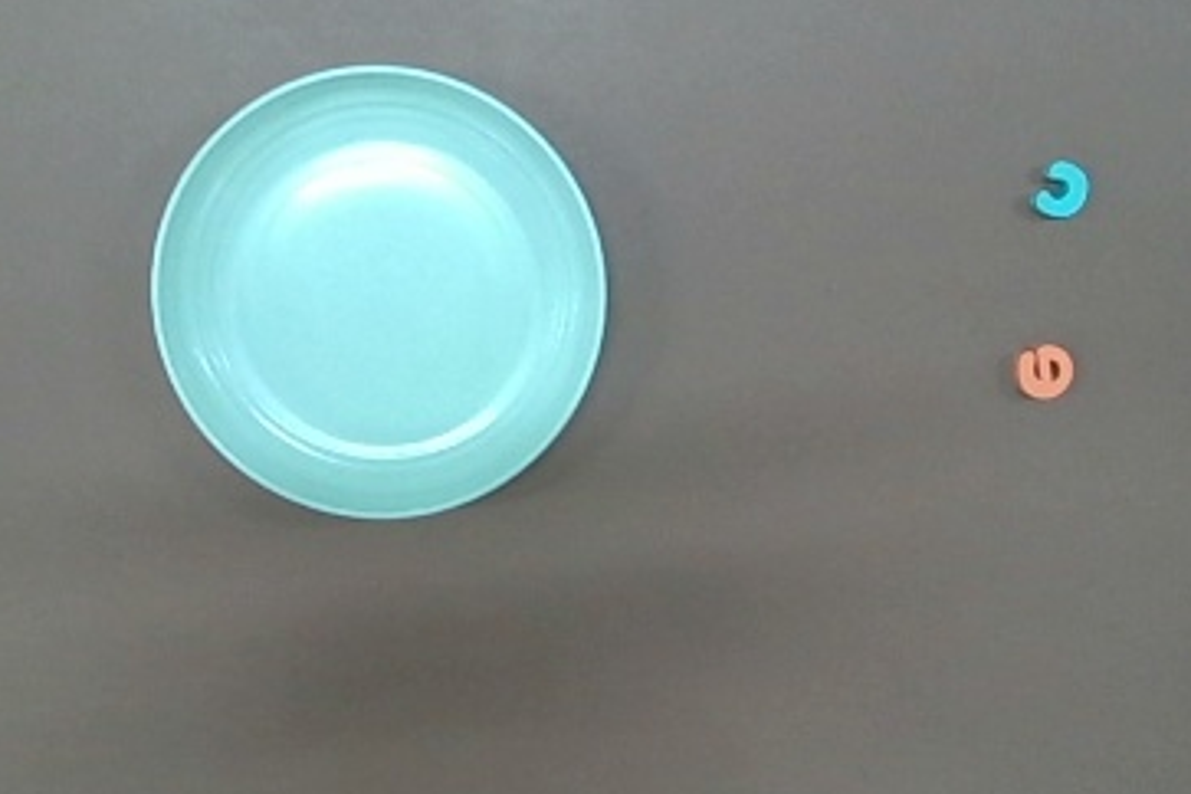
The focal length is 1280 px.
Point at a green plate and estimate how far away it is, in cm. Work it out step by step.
Location: (375, 257)
Endpoints: (152, 292), (605, 292)
Apparent size = 605 - 152 = 453 px
Real size ≈ 19.7 cm
Depth = focal length · real size / apparent size = 1280 · 19.7 / 453 = 55.7 cm
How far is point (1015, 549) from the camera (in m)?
0.61
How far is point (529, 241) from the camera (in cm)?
56.9
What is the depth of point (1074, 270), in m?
0.58
